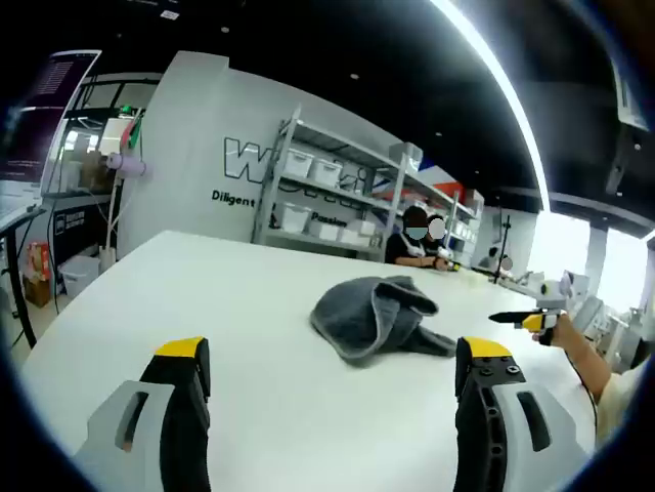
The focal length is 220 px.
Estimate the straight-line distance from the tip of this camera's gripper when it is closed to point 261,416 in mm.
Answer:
119

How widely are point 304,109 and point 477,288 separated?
2.784 meters

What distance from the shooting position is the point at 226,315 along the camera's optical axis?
29.9 cm

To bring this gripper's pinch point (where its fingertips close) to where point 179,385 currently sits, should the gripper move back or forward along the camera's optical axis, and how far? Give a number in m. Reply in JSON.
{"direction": "back", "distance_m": 0.062}

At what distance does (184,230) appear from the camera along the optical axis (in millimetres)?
2072

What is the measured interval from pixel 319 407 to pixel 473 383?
6.50 inches

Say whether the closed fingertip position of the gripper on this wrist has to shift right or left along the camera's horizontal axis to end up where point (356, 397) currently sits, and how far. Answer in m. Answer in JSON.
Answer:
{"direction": "right", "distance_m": 0.031}

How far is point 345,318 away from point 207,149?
8.240ft

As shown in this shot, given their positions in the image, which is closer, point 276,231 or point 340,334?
point 340,334

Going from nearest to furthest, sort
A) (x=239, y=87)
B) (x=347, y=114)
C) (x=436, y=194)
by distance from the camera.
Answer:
(x=239, y=87) → (x=347, y=114) → (x=436, y=194)

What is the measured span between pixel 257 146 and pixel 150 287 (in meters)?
2.451

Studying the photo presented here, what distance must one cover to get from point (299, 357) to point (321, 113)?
305.2 cm

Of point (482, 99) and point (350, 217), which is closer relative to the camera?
point (482, 99)

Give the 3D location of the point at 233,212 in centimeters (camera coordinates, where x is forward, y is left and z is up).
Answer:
(235.1, 114.2, 38.3)

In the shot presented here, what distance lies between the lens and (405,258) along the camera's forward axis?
5.134ft

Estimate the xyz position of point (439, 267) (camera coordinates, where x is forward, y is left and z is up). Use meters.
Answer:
(1.448, -0.791, -0.157)

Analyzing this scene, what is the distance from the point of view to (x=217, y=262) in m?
0.536

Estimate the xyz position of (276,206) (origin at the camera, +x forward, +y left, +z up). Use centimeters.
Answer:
(254.7, 65.9, 46.9)

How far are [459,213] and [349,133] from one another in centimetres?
308.6

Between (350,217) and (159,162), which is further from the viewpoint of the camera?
(350,217)

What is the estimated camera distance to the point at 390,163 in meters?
2.557

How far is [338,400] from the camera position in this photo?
0.615ft

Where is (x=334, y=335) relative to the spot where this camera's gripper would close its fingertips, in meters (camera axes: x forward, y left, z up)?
(0.181, -0.007, -0.084)

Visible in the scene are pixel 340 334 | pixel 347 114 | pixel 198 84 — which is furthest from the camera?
pixel 347 114

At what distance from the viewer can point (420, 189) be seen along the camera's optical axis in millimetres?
3272

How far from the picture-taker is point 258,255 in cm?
74.3

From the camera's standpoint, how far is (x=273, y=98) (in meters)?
2.241
